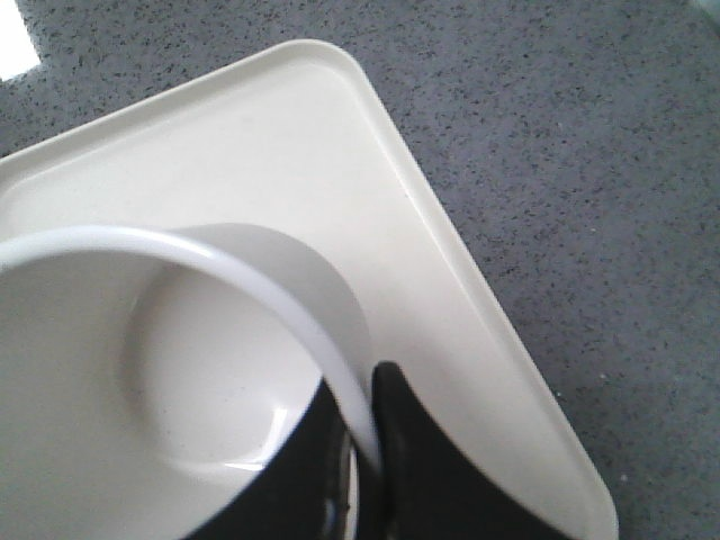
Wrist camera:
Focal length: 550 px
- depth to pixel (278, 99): 31 centimeters.
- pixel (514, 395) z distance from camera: 27 centimeters.
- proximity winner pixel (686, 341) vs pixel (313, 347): Pixel (313, 347).
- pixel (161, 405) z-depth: 17 centimeters.
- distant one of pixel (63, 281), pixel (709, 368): Pixel (709, 368).
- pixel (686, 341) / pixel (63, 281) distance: 29 centimeters.
